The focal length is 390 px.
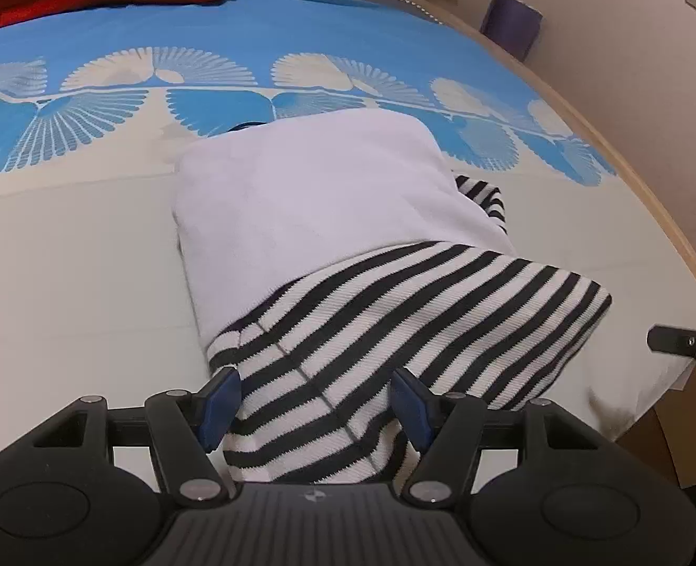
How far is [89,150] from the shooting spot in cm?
31.1

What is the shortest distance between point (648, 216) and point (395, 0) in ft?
3.725

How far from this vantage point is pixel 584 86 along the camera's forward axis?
108.2 centimetres

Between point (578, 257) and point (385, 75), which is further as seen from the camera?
point (385, 75)

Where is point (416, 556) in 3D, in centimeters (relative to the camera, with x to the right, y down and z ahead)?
(1.1, 3.9, 4.6)

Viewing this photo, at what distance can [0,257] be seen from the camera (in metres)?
0.212

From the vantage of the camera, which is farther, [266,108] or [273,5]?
[273,5]

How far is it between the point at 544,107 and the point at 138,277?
38.64 inches

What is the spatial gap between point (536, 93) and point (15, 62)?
1165 mm

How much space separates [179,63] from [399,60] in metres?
0.441

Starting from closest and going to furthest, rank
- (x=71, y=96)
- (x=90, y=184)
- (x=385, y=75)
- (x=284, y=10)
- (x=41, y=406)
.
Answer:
1. (x=41, y=406)
2. (x=90, y=184)
3. (x=71, y=96)
4. (x=385, y=75)
5. (x=284, y=10)

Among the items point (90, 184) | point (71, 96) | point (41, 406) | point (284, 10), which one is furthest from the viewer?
point (284, 10)

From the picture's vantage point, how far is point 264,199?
215 millimetres

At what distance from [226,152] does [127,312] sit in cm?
12.2

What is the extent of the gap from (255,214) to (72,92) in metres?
0.386

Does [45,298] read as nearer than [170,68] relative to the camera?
Yes

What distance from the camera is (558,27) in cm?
108.3

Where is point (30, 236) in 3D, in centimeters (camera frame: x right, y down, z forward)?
(-24.4, -3.6, 23.0)

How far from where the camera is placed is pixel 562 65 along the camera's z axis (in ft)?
3.714

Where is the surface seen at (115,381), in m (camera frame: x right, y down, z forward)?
(-0.133, 0.057, 0.193)

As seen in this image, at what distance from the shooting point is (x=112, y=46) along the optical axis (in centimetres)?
45.7

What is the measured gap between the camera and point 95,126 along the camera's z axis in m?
0.337

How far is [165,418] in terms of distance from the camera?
0.274 ft
